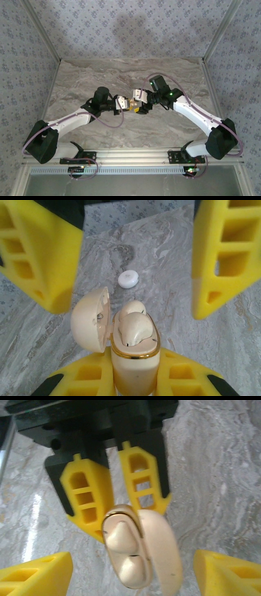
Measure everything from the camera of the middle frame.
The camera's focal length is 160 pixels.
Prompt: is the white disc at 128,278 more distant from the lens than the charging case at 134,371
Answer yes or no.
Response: Yes

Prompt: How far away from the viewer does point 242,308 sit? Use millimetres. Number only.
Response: 252

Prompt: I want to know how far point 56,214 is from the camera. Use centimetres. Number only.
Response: 8.9

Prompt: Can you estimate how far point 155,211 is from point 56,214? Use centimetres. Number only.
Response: 61.7

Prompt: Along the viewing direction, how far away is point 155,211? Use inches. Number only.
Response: 24.3

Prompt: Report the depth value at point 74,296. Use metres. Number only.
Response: 0.427

